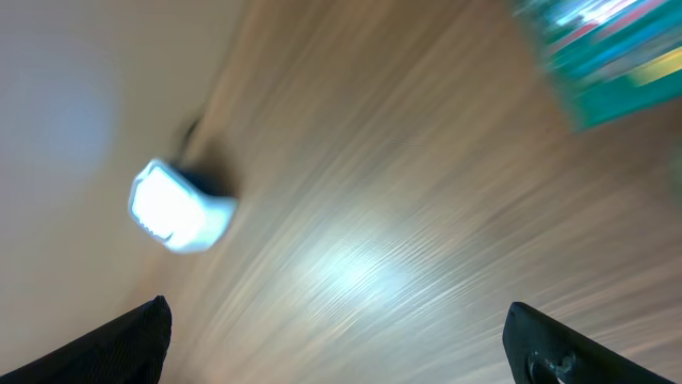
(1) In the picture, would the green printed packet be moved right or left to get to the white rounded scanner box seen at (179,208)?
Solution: left
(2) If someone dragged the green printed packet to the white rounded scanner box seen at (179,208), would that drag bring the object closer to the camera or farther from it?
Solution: farther
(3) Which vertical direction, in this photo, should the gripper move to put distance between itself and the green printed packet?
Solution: down
